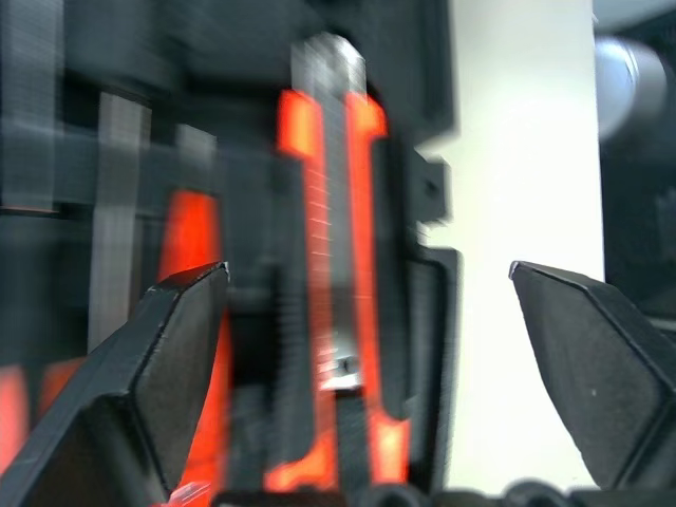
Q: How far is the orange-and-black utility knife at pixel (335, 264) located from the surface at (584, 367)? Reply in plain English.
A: About 2.7 in, straight-line.
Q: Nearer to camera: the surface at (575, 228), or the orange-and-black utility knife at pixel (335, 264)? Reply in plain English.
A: The orange-and-black utility knife at pixel (335, 264) is closer.
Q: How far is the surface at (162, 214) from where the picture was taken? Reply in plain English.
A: Roughly 4.4 in from the viewpoint.
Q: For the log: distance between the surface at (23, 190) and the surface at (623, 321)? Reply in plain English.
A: Just about 5.3 in.
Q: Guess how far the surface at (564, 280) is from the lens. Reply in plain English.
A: Its depth is about 3.2 in.
